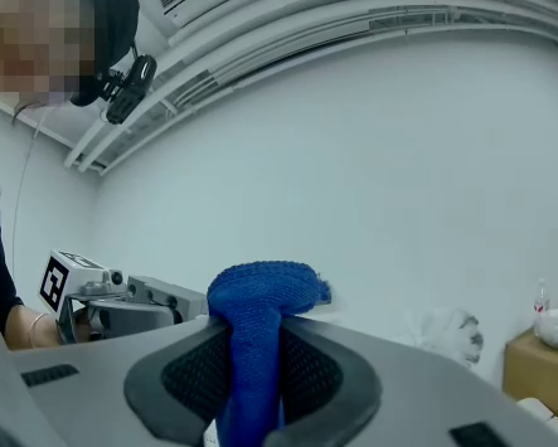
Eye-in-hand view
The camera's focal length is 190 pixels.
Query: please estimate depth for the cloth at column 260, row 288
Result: 9.1cm
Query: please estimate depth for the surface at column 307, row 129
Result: 100.8cm
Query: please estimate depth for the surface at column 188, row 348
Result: 6.2cm
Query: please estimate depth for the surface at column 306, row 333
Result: 8.2cm
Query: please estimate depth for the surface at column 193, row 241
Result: 105.3cm
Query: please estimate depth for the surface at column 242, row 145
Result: 112.2cm
